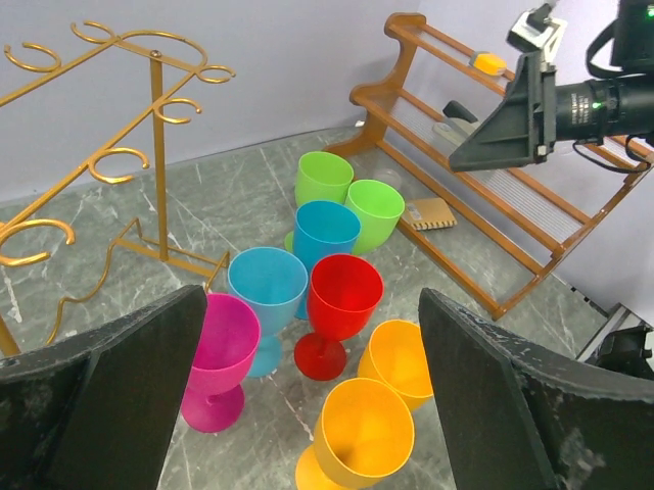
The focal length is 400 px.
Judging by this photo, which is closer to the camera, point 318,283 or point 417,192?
point 318,283

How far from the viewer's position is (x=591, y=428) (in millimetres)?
60

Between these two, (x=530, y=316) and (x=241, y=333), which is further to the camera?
(x=530, y=316)

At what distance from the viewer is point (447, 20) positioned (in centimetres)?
85.0

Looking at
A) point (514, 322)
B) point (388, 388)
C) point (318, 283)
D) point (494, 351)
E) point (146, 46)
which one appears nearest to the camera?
point (494, 351)

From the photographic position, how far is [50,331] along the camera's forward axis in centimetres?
49.7

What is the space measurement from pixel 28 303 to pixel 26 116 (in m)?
0.277

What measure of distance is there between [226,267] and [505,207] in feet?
1.488

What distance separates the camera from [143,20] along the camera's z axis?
587 millimetres

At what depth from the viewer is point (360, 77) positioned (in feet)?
3.124

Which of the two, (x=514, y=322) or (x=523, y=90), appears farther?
(x=514, y=322)

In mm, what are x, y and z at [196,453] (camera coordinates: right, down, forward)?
(-144, 229, 441)

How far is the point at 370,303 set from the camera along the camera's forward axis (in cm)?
47.0

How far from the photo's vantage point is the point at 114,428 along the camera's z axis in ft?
0.301

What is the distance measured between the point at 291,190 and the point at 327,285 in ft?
1.146

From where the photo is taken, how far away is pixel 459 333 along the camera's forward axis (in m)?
0.110

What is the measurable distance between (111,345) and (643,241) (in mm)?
875

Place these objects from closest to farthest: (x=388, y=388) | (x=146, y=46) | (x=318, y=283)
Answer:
(x=388, y=388)
(x=318, y=283)
(x=146, y=46)

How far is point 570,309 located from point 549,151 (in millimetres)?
468

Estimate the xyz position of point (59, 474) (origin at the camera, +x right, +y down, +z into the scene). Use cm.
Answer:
(-5.0, 4.3, 7.5)

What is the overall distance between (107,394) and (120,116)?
69.6cm

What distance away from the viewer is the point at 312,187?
0.568 m

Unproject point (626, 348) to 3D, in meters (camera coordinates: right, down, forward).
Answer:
(0.385, 0.129, 0.506)
